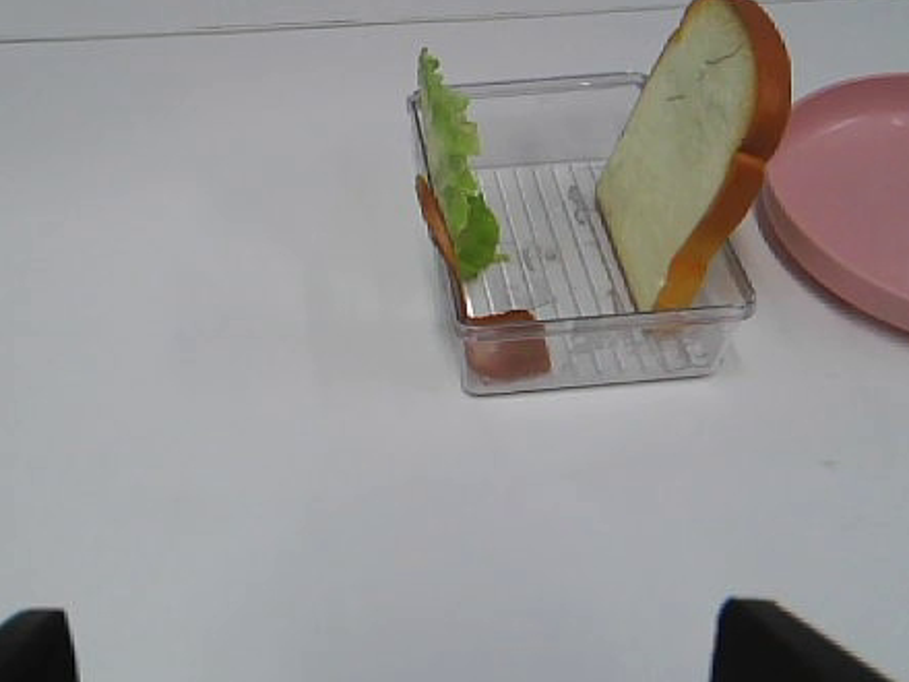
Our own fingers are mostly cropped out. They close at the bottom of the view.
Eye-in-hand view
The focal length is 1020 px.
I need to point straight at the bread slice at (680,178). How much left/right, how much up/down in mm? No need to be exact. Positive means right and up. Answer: (139, 4)
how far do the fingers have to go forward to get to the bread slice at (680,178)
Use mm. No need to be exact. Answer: 373
